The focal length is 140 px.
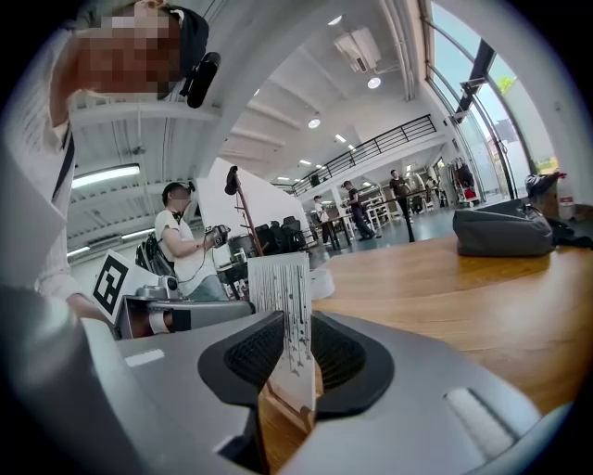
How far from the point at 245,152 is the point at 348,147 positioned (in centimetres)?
463.8

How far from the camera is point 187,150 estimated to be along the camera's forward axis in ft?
5.737

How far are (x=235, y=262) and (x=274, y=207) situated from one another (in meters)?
2.651

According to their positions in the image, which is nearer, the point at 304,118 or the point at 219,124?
the point at 219,124

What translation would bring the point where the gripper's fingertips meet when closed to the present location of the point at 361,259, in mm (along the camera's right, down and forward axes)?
(318, 39, 522)

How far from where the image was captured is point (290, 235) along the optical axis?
3.374 meters

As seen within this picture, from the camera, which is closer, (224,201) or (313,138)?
(224,201)

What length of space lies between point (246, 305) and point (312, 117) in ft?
22.542

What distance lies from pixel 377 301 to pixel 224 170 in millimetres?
3797

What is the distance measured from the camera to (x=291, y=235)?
339.0 centimetres

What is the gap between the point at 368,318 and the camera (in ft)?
0.814

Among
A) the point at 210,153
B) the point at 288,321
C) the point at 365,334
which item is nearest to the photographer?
the point at 365,334

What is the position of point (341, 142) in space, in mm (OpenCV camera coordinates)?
(2021, -4403, 5395)

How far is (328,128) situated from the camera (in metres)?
4.918

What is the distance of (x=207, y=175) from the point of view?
2393 mm

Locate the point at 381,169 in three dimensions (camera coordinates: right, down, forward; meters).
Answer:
(3.499, -2.925, 4.902)

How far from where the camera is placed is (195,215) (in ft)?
13.074

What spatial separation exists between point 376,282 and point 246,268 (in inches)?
51.21

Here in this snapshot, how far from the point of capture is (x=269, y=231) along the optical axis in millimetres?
3227

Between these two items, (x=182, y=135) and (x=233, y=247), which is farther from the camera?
(x=233, y=247)

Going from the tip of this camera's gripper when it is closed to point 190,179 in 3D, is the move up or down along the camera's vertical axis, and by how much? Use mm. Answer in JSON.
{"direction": "up", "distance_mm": 1412}

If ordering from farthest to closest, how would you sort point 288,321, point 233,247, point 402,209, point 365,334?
1. point 233,247
2. point 402,209
3. point 288,321
4. point 365,334

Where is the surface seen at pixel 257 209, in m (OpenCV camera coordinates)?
(-1.053, -0.822, 3.600)

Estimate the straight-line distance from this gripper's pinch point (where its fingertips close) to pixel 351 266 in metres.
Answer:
0.539

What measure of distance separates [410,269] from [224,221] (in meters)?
3.013

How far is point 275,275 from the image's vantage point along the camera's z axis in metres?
0.109

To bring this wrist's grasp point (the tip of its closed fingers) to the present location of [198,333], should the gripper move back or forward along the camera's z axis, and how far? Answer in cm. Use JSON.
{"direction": "back", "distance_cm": 5.0}
